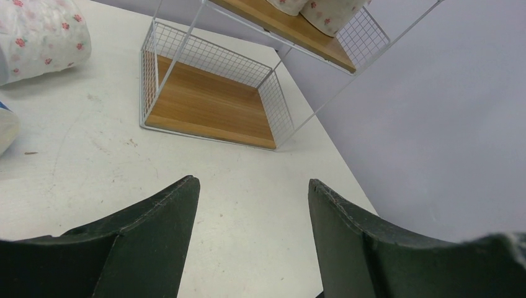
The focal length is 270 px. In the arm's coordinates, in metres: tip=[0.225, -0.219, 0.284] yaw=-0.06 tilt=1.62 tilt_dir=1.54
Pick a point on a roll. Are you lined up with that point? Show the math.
Roll: at (44, 33)
Where the gripper would land if lowered straight down: (121, 293)
Offset right in the picture ≈ -0.207 m
Offset up in the picture ≈ 0.248 m
Picture right, in the arm's axes = (cos(yaw), sin(yaw)) = (cos(-0.06), sin(-0.06)) = (0.998, -0.060)
Picture up, in the arm's axes = (-sin(yaw), cos(yaw)) = (0.060, 0.998)
Move = offset right × picture right + offset up × picture up = -0.207 × (0.998, -0.060) + 0.248 × (0.060, 0.998) = (-0.192, 0.260) m
New position = tip + move = (0.225, -0.219) + (-0.192, 0.260) = (0.033, 0.041) m
Length of the move = √((-0.192)² + 0.260²) = 0.323 m
Lined up (within 0.02 m)? 0.323 ≥ 0.02, so no
